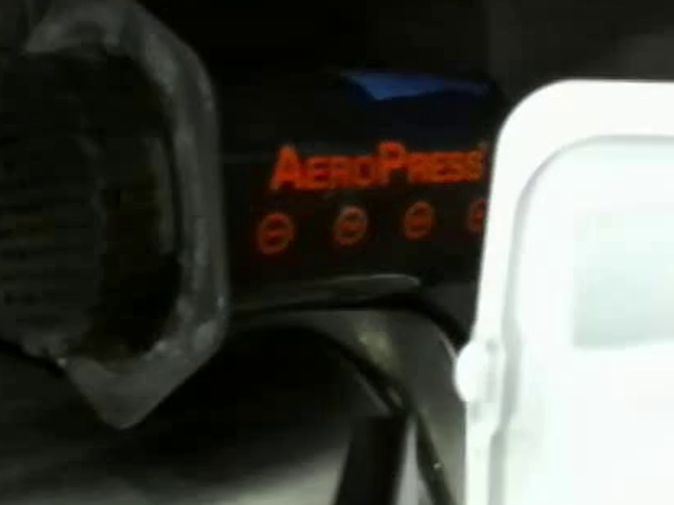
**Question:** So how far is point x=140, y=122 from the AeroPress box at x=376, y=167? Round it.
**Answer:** 0.06 m.

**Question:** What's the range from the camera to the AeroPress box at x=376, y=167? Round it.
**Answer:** 0.31 m.

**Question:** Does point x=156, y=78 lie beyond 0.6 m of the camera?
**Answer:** No.

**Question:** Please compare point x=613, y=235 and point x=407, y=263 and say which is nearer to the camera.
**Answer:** Point x=613, y=235.

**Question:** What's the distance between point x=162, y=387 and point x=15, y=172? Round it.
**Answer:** 0.06 m.

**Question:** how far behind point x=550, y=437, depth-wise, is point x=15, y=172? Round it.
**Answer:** 0.06 m.

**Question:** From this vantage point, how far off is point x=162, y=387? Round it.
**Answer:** 0.28 m.

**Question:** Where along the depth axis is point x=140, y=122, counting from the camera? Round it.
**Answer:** 0.27 m.

